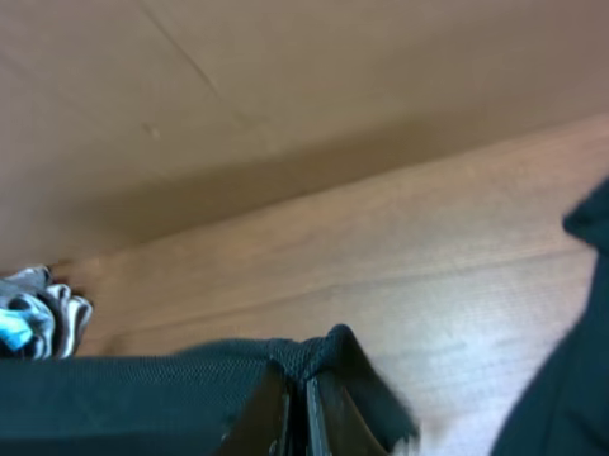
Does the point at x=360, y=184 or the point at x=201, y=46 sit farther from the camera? The point at x=360, y=184.
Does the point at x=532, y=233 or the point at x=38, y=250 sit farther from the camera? The point at x=38, y=250.
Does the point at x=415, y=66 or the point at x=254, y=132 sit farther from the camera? The point at x=254, y=132.
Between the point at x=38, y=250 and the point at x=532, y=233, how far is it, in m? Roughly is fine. 0.79 meters.
